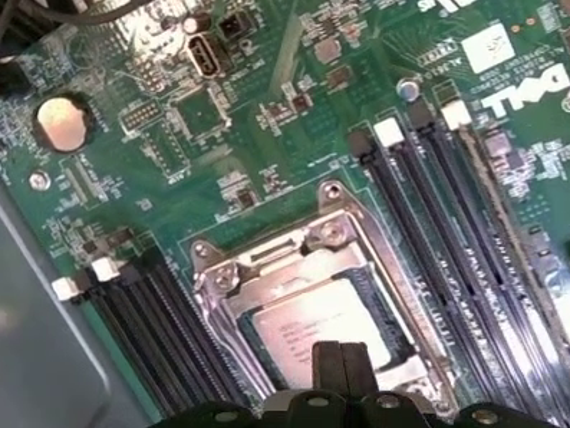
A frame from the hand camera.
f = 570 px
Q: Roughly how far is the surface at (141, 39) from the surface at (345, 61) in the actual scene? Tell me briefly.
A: About 7.3 centimetres apart.
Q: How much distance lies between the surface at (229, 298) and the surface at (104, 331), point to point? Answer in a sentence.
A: It comes to 6.3 centimetres.
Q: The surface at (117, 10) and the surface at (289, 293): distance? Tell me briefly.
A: Estimated: 11.8 centimetres.
